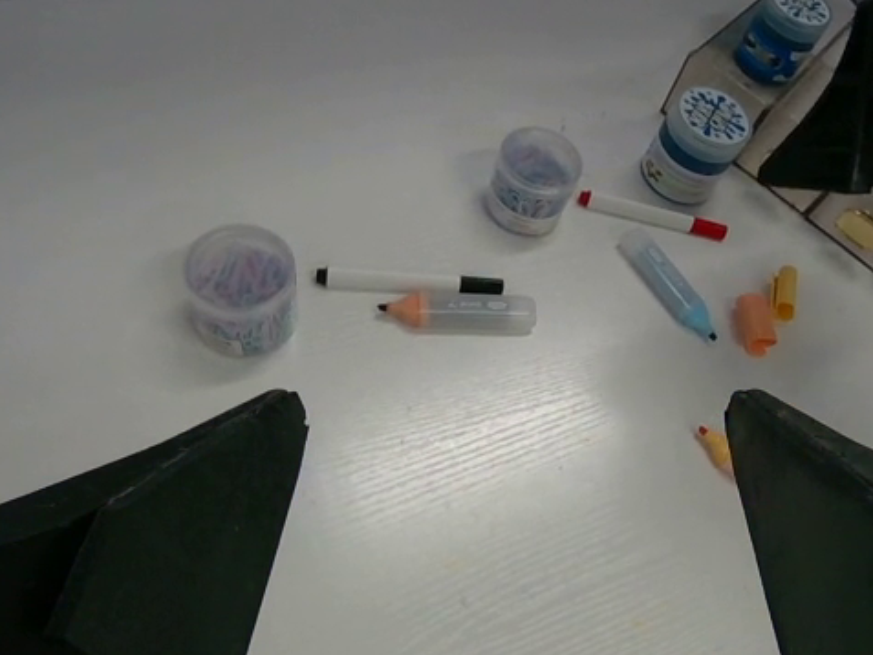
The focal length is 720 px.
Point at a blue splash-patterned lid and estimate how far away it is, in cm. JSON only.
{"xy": [709, 123], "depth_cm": 53.3}
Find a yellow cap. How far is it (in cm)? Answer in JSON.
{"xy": [786, 279], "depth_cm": 54.6}
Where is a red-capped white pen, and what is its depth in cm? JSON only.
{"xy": [592, 200], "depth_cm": 54.8}
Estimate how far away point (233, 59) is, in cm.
52.9
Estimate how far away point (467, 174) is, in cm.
53.5
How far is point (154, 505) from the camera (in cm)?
9.5
